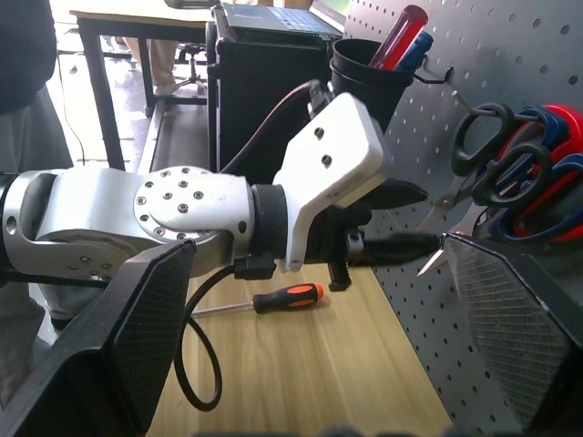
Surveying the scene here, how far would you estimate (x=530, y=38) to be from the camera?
0.241 metres

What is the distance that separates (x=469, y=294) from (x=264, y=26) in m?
0.880

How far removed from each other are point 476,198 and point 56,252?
264mm

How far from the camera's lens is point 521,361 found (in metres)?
0.071

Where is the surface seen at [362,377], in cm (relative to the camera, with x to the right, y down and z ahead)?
(7.7, 16.3, 36.4)

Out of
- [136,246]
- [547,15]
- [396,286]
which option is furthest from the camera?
[396,286]

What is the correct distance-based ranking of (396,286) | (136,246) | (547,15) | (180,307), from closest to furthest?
1. (180,307)
2. (136,246)
3. (547,15)
4. (396,286)

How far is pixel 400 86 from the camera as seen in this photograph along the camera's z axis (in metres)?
0.328

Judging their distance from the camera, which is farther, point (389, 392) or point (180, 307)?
point (389, 392)

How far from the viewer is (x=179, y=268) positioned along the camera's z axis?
93 mm

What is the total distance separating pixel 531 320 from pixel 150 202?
0.179 meters

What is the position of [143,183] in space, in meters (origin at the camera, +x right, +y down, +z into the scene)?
(-0.081, -0.020, 0.203)

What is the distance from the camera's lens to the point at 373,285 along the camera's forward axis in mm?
471

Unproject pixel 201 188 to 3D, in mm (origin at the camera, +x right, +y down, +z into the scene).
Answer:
(-48, -17, 206)

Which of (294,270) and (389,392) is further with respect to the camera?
(389,392)

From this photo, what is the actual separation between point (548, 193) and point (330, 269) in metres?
0.138

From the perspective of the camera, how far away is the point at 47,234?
0.596 ft

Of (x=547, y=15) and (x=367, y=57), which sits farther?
(x=367, y=57)

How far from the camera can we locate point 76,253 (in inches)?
7.46

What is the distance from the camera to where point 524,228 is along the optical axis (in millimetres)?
232

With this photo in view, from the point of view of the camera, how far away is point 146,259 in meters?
0.081

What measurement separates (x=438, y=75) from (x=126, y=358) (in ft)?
1.183

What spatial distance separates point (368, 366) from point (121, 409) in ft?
1.160
